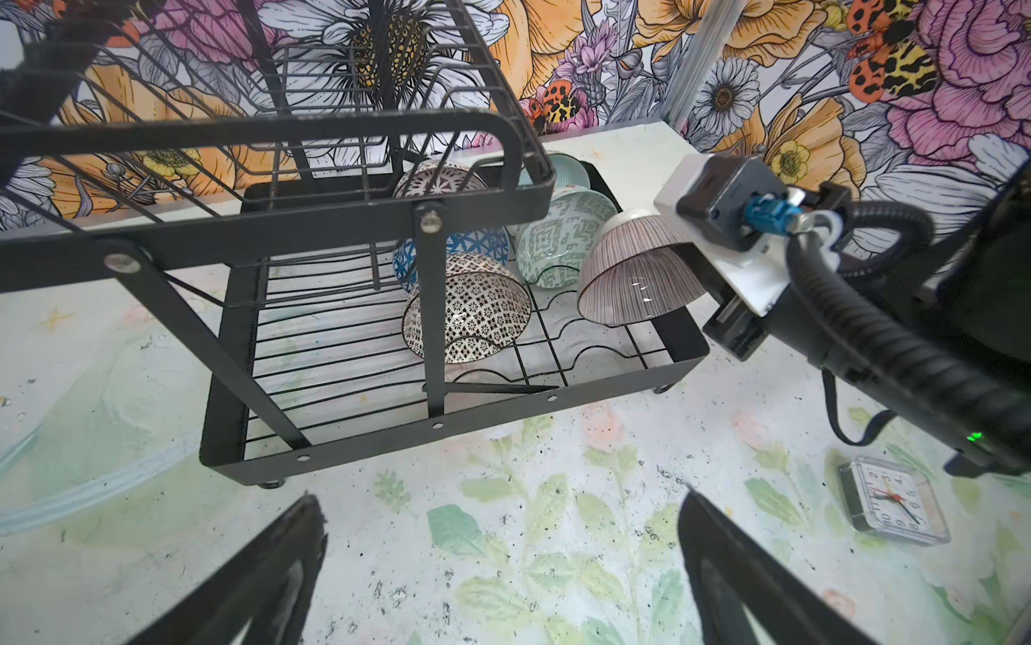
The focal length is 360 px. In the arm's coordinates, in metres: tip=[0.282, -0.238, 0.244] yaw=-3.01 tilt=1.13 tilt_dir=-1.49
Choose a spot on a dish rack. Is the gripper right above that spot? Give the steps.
Dish rack: at (324, 395)
Spot straight below the gripper: (465, 580)
Offset right in the picture ≈ -0.138 m
Offset up in the picture ≈ 0.132 m
Picture right, in the arm's axes = (cos(yaw), sin(yaw)) = (cos(-3.01), sin(-3.01)) = (-0.991, -0.131)
Picture up, in the arm's axes = (-sin(yaw), cos(yaw)) = (0.131, -0.991)
Move = offset right × picture right + offset up × picture up = -0.138 × (-0.991, -0.131) + 0.132 × (0.131, -0.991) = (0.154, -0.113) m
Goal = tip + move = (0.282, -0.238) + (0.154, -0.113) = (0.436, -0.351) m
Length of the move = √(0.154² + (-0.113)²) = 0.191 m
Lined up (within 0.02 m)? 0.191 ≥ 0.02, so no
